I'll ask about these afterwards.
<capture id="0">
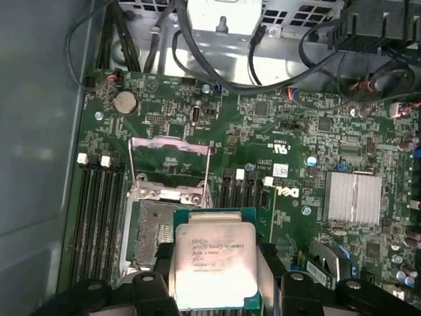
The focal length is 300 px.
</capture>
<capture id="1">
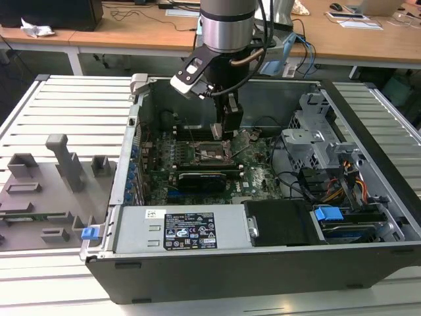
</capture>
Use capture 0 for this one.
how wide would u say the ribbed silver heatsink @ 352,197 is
0.047 m.
